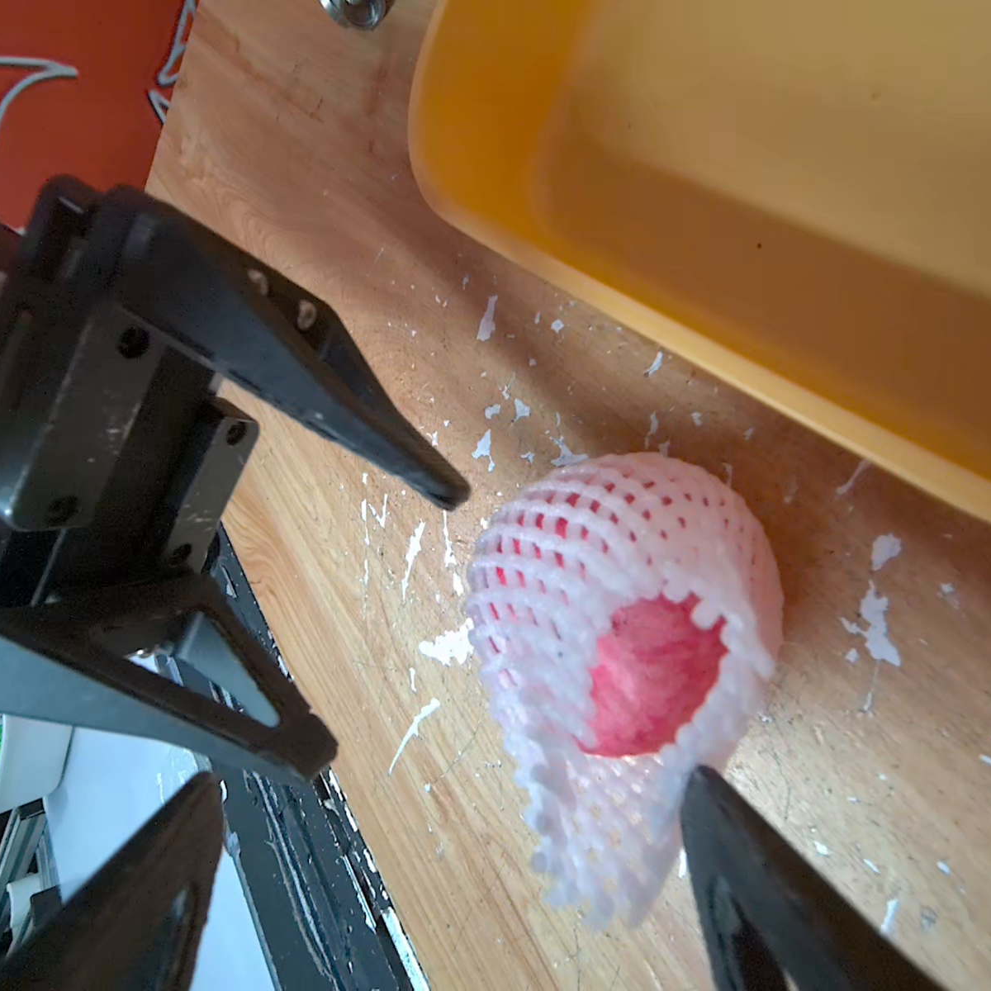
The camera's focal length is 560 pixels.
Is the yellow tray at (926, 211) left or right of the gripper, and by how much?
(1) 0.127 metres to the left (2) 0.127 metres to the right
Answer: (2) 0.127 metres to the right
Along the approach direction, how far must the gripper still advance to reach the yellow tray?
(1) 1.093 metres (2) 0.227 metres (3) 0.499 metres (4) 0.104 metres
Answer: (4) 0.104 metres
Up or down from the gripper's aim in the wrist cam: how far to the yellow tray?
(1) 0.082 metres down (2) 0.082 metres up
Answer: (2) 0.082 metres up
